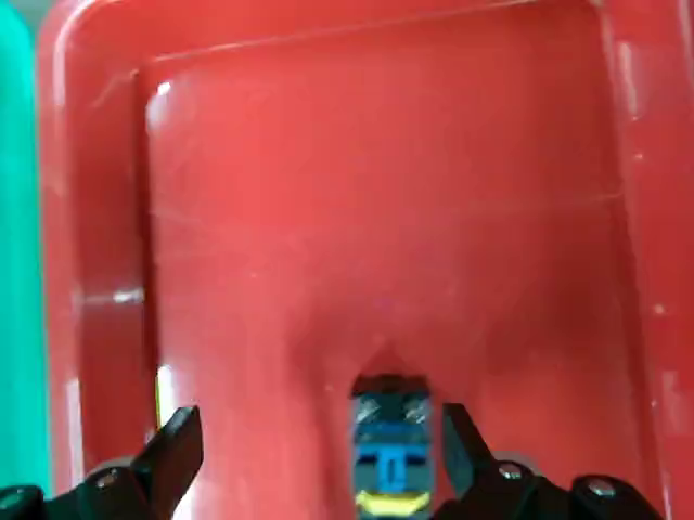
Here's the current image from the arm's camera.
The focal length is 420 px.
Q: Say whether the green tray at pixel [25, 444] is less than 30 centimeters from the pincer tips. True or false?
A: true
